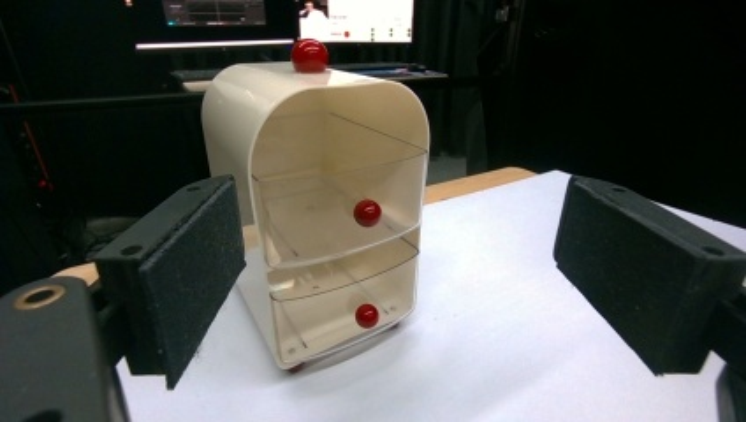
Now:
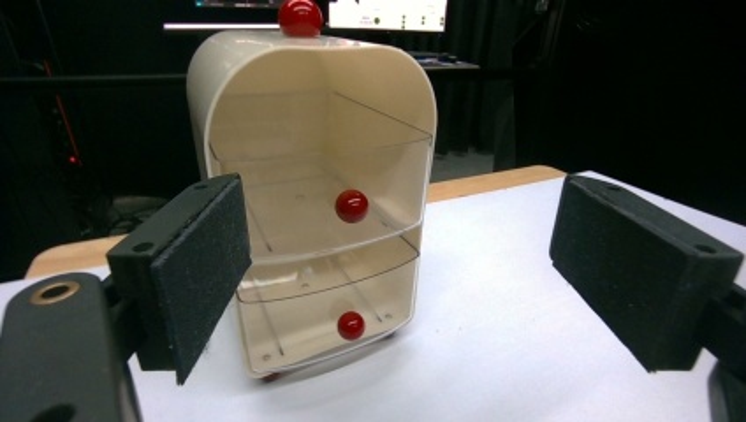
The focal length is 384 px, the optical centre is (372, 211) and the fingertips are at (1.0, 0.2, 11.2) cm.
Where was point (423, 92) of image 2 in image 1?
[418, 115]
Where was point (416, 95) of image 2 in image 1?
[412, 118]
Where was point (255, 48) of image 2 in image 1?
[282, 88]
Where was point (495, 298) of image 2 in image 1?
[482, 287]
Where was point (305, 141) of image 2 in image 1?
[305, 158]
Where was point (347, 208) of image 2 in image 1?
[365, 215]
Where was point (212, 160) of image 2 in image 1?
[250, 184]
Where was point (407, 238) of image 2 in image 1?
[407, 239]
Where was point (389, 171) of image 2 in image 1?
[387, 181]
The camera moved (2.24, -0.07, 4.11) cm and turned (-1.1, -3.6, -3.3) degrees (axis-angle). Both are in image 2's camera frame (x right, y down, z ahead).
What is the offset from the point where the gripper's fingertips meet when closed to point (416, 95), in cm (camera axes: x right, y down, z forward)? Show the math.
Match in image 1: (412, 118)
Lens distortion: small
Corrected for the turn = (412, 118) rotated by (1.1, 3.6, 3.3) degrees = (442, 112)
Shift in x = 442 - 416 = 26 px
Pixels from centre = 442 - 372 = 70 px
Depth = (focal length × move right - pixels from centre × move ahead) / shift = (384 × 2.24 - 70 × 4.11) / 26 = (860.16 - 287.7) / 26 = 572.46 / 26 = 22.0 cm
Right of the camera = (x - centre x) × depth / focal length = (416 - 372) × 22.0 / 384 = 2.5 cm
Down from the camera = (y - centre y) × depth / focal length = (95 - 211) × 22.0 / 384 = -6.6 cm
Offset = (right, down, depth) - fingertips = (2.5, -6.6, 22.0) - (1.0, 0.2, 11.2) = (1.5, -6.8, 10.8) cm
Between the fingers? no
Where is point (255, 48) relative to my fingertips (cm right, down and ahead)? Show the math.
Match in image 1: (282, 88)
Lens distortion: small
Corrected for the turn = (282, 88) rotated by (1.1, 3.6, 3.3) degrees = (314, 77)
Shift in x = 314 - 255 = 59 px
Pixels from centre = 314 - 372 = -58 px
Depth = (focal length × move right - pixels from centre × move ahead) / shift = (384 × 2.24 - (-58) × 4.11) / 59 = (860.16 - (-238.38)) / 59 = 1098.54 / 59 = 18.6 cm
Right of the camera = (x - centre x) × depth / focal length = (255 - 372) × 18.6 / 384 = -5.7 cm
Down from the camera = (y - centre y) × depth / focal length = (48 - 211) × 18.6 / 384 = -7.9 cm
Offset = (right, down, depth) - fingertips = (-5.7, -7.9, 18.6) - (1.0, 0.2, 11.2) = (-6.7, -8.1, 7.4) cm
Between the fingers? no
